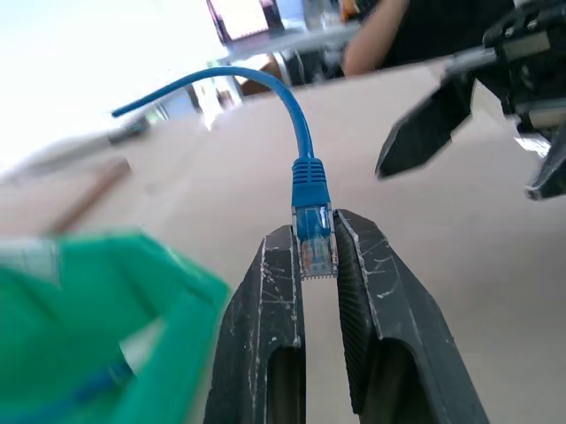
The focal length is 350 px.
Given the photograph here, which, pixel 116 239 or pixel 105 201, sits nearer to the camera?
pixel 116 239

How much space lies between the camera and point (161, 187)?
425 millimetres

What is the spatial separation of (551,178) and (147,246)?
189 mm

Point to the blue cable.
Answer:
(305, 163)

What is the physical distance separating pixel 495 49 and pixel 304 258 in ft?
0.468

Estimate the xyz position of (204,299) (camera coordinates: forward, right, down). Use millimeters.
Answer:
(191, -43, 47)

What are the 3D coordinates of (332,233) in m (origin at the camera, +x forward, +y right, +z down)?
(0.091, 0.013, 0.005)

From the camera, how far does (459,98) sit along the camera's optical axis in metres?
0.188

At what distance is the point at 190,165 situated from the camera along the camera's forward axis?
1.504 ft

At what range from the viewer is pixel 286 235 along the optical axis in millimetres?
87

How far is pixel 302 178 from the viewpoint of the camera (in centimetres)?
10.4

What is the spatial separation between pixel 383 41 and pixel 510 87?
768mm

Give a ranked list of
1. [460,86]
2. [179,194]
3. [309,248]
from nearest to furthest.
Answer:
1. [309,248]
2. [460,86]
3. [179,194]

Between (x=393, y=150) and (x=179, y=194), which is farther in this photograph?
(x=179, y=194)

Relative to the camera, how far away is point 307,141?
0.114m

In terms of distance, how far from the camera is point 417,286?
0.214ft

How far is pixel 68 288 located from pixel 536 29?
297 millimetres

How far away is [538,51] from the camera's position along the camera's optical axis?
5.76 inches
